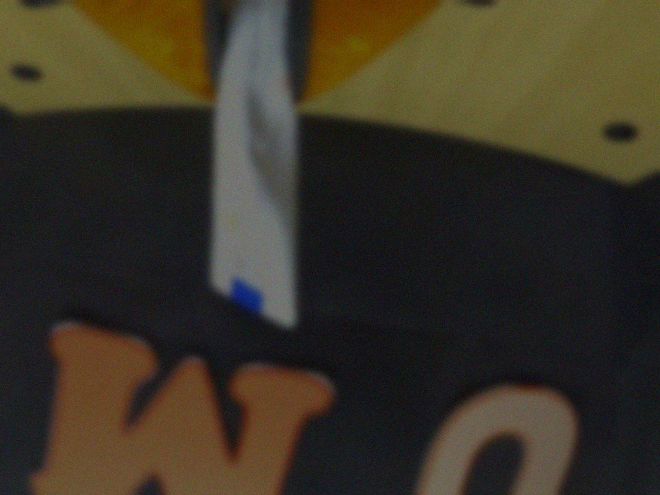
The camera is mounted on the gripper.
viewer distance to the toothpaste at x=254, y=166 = 11.9 cm.
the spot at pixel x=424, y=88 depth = 48.1 cm.
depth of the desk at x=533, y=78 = 40.8 cm.
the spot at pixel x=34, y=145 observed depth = 51.6 cm.
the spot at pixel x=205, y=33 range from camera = 9.4 cm.
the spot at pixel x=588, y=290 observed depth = 53.1 cm.
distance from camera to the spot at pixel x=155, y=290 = 47.6 cm.
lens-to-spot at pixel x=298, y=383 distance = 45.7 cm.
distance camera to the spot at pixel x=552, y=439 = 46.5 cm.
